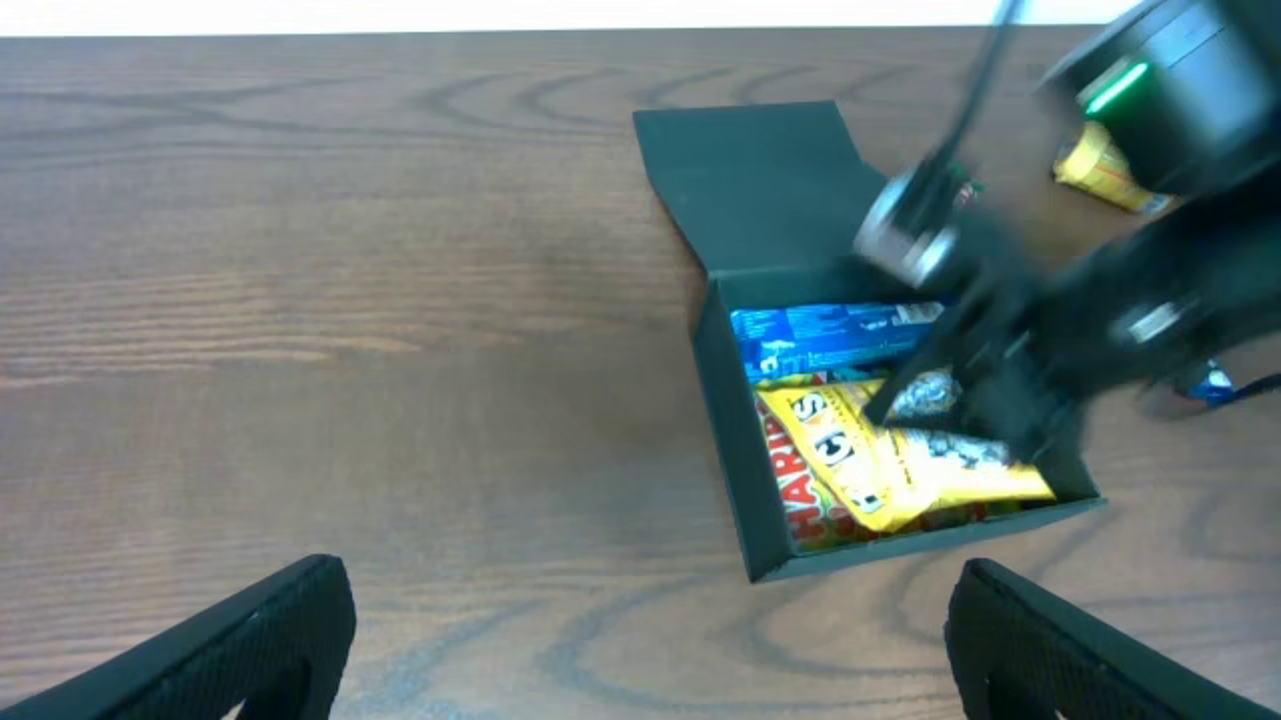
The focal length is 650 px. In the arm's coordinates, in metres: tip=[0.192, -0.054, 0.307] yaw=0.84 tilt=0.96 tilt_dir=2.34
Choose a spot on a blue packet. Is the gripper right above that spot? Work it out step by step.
Blue packet: pixel (807, 339)
Where the gripper would land: (581, 683)
Gap right in the image ≈ 0.140 m
Gap up in the image ≈ 0.212 m
Image right, in the arm's axes = (cos(yaw), sin(yaw)) = (cos(0.84), sin(0.84)) = (0.667, 0.745)
Image up, in the arm's axes = (-sin(yaw), cos(yaw)) = (-0.745, 0.667)
Move = gap right * image right + gap up * image up = 0.140 * (0.667, 0.745) + 0.212 * (-0.745, 0.667) = (-0.065, 0.246) m
Target = tip + move = (0.192, -0.054) + (-0.065, 0.246) = (0.127, 0.192) m
Distance to move = sqrt((-0.065)^2 + 0.246^2) = 0.254 m
Lined up (within 0.02 m)? 0.254 >= 0.02, so no
